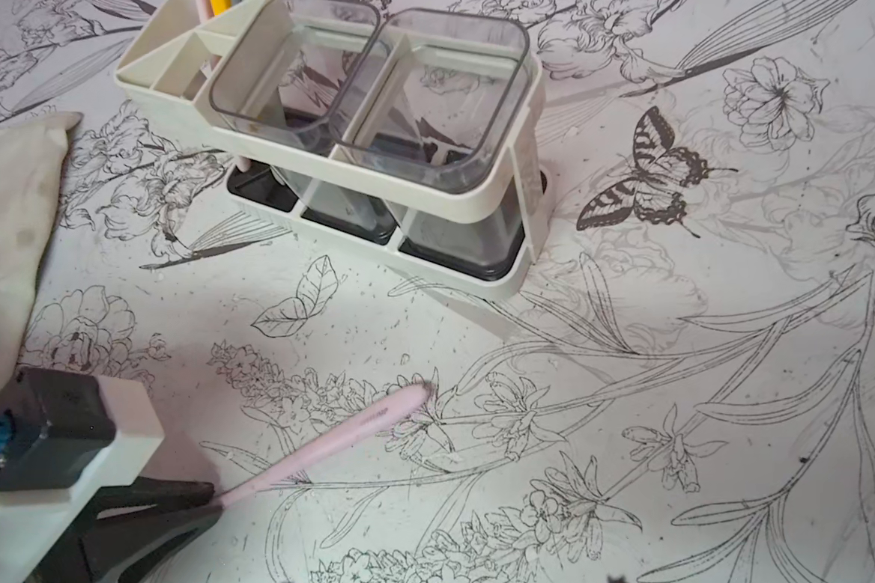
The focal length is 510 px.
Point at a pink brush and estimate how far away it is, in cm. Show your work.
Position in the image: (403, 402)
Edges: (222, 504), (429, 388)
Size in pixels = √((429 − 222)² + (504 − 388)²) = 237 px
Real size ≈ 13.9 cm
Depth = focal length × real size / size in pixels = 510 × 13.9 / 237 = 29.9 cm
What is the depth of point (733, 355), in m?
0.256
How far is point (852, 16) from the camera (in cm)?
30.5
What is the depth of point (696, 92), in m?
0.314
